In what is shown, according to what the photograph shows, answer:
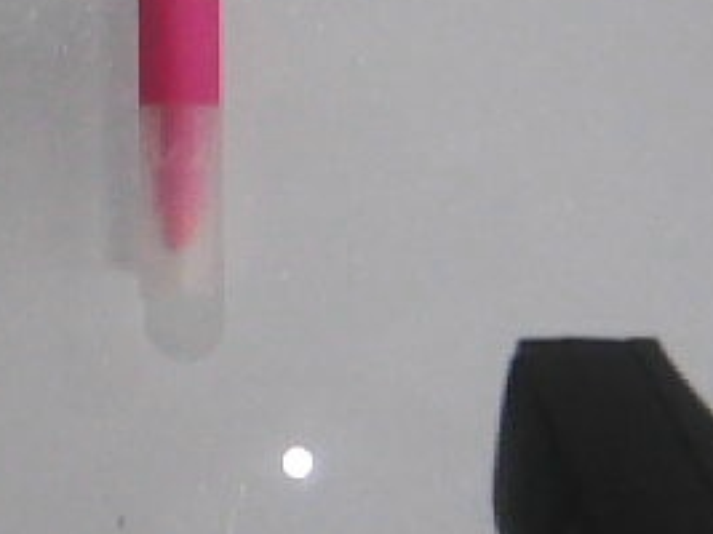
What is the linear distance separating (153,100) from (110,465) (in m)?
0.07

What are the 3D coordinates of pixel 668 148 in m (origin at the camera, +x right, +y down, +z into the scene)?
(0.061, -0.024, 0.263)

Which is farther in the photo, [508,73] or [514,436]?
[508,73]

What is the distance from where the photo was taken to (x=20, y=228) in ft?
0.81

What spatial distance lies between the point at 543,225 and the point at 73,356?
94 millimetres

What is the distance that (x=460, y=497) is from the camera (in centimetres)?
26.1

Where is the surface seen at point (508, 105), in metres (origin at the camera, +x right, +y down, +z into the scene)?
(0.030, -0.032, 0.258)

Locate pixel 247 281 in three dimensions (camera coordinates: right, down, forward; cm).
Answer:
(-2.1, 0.3, 25.4)

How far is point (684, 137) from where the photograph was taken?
26.3cm

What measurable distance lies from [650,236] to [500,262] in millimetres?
30

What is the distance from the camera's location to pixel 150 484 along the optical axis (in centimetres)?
25.3

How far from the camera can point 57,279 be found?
0.817 feet

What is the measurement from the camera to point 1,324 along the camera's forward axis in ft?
0.81

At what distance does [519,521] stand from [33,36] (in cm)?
16.9

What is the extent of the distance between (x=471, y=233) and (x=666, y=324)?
1.62 inches

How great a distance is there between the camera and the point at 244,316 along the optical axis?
25.4 centimetres

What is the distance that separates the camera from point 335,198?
0.26 metres

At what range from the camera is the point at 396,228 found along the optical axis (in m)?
0.26

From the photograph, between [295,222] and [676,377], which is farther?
[295,222]

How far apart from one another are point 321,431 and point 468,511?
3.2cm
